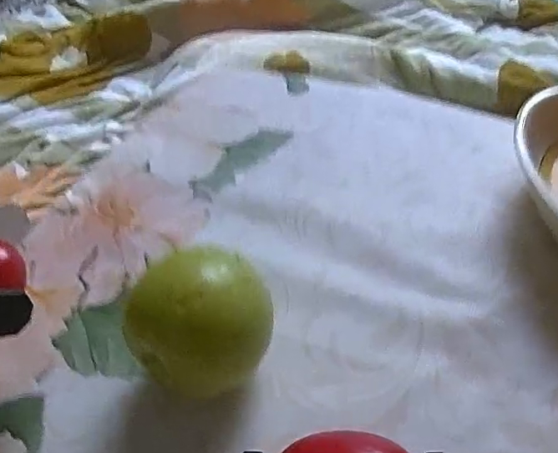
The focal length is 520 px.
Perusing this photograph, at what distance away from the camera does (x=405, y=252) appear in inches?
9.20

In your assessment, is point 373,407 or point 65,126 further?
point 65,126

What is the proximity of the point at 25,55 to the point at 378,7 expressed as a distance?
634mm

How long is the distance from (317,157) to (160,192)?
0.090 meters

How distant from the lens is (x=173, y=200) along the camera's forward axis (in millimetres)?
279

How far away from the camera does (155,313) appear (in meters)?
0.166

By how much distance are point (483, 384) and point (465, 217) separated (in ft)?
0.316

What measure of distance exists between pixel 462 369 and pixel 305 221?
107 mm

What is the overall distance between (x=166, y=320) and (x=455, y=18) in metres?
0.940

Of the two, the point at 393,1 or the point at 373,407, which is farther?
the point at 393,1

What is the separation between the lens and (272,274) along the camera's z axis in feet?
0.761

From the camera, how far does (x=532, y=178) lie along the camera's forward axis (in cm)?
21.6

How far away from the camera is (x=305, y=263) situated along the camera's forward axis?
23.5 cm

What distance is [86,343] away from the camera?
0.706ft

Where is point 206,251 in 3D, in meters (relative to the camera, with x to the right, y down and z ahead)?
(-0.026, 0.009, 0.185)

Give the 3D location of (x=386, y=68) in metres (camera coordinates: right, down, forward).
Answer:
(0.146, -0.233, 0.708)

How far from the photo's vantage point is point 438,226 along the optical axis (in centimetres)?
24.5

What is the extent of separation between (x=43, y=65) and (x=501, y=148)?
32.58 inches

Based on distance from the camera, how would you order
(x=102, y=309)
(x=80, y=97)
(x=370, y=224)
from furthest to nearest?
(x=80, y=97), (x=370, y=224), (x=102, y=309)

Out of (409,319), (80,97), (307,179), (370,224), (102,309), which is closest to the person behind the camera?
(409,319)

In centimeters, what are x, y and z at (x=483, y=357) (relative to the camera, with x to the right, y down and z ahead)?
(8.2, 5.1, 18.9)

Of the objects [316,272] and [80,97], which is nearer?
[316,272]

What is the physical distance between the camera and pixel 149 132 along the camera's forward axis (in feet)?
1.090
